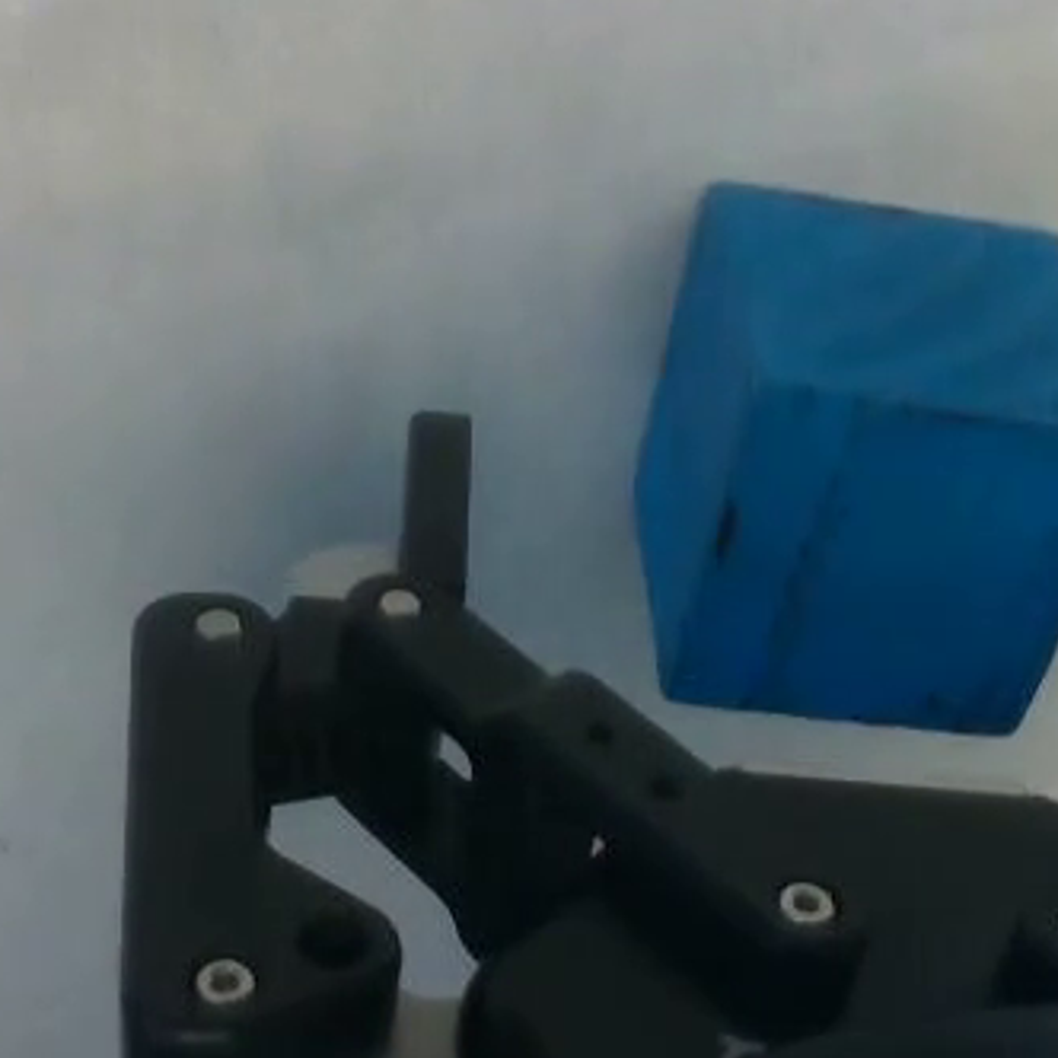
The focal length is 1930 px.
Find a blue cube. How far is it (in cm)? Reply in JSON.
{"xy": [900, 434], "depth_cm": 22.3}
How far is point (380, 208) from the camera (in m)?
0.256
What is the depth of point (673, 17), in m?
0.241
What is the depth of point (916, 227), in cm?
25.2
